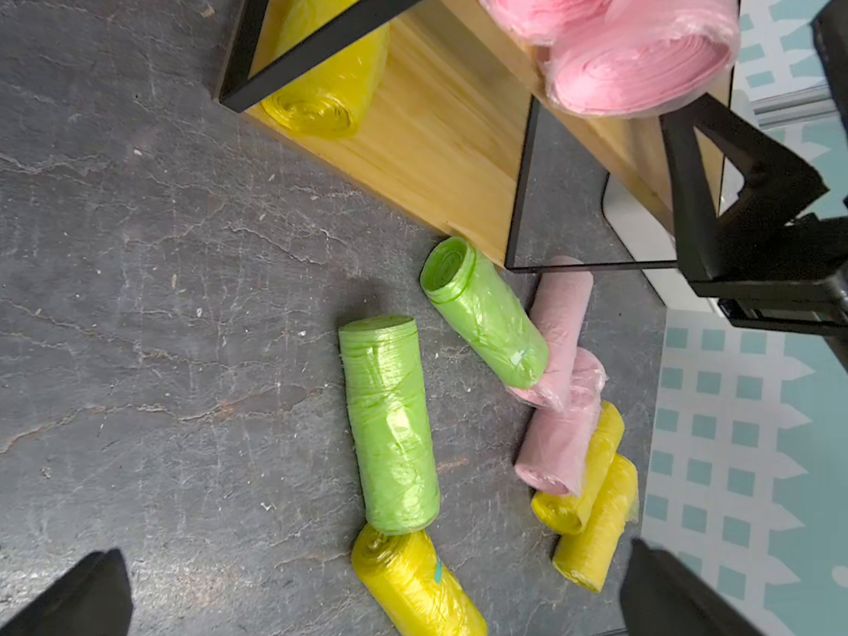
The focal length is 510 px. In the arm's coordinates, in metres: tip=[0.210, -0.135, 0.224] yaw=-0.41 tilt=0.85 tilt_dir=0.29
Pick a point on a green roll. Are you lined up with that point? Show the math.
Green roll: at (389, 428)
Going straight down, the gripper lands at: (88, 416)
Error right in the image ≈ 0.165 m
Error up in the image ≈ -0.022 m
Image right, in the arm's axes = (cos(yaw), sin(yaw)) = (cos(-0.41), sin(-0.41)) = (0.917, -0.399)
Image up, in the arm's axes = (-sin(yaw), cos(yaw)) = (0.399, 0.917)
Move = error right × image right + error up × image up = 0.165 × (0.917, -0.399) + (-0.022) × (0.399, 0.917) = (0.143, -0.086) m
New position = tip + move = (0.210, -0.135) + (0.143, -0.086) = (0.353, -0.221) m
Length of the move = √(0.143² + (-0.086)²) = 0.167 m
Lined up (within 0.02 m)? 0.167 ≥ 0.02, so no
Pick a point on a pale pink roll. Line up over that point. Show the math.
Pale pink roll: at (557, 438)
Going straight down, the gripper lands at: (88, 416)
Error right in the image ≈ 0.377 m
Error up in the image ≈ -0.059 m
Image right, in the arm's axes = (cos(yaw), sin(yaw)) = (cos(-0.41), sin(-0.41)) = (0.917, -0.399)
Image up, in the arm's axes = (-sin(yaw), cos(yaw)) = (0.399, 0.917)
Move = error right × image right + error up × image up = 0.377 × (0.917, -0.399) + (-0.059) × (0.399, 0.917) = (0.322, -0.205) m
New position = tip + move = (0.210, -0.135) + (0.322, -0.205) = (0.532, -0.340) m
Length of the move = √(0.322² + (-0.205)²) = 0.382 m
Lined up before moving (within 0.02 m)? 0.382 ≥ 0.02, so no
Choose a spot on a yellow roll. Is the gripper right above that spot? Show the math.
Yellow roll: at (399, 568)
Going straight down, the gripper lands at: (88, 416)
Error right in the image ≈ 0.176 m
Error up in the image ≈ -0.108 m
Image right, in the arm's axes = (cos(yaw), sin(yaw)) = (cos(-0.41), sin(-0.41)) = (0.917, -0.399)
Image up, in the arm's axes = (-sin(yaw), cos(yaw)) = (0.399, 0.917)
Move = error right × image right + error up × image up = 0.176 × (0.917, -0.399) + (-0.108) × (0.399, 0.917) = (0.118, -0.169) m
New position = tip + move = (0.210, -0.135) + (0.118, -0.169) = (0.328, -0.304) m
Length of the move = √(0.118² + (-0.169)²) = 0.206 m
Lined up (within 0.02 m)? 0.206 ≥ 0.02, so no
